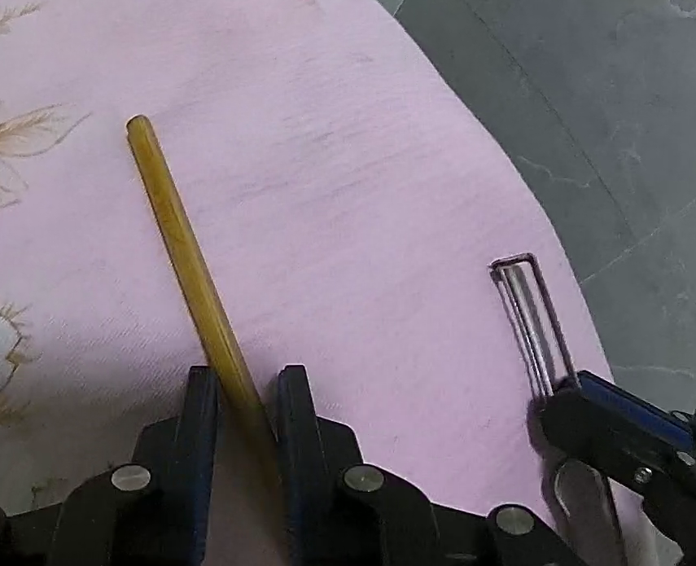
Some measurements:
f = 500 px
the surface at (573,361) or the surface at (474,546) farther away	the surface at (573,361)
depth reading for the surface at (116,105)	14.0 cm
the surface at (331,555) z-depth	6.9 cm
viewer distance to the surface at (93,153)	12.9 cm
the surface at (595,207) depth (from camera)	67.1 cm
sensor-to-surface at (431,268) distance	16.4 cm
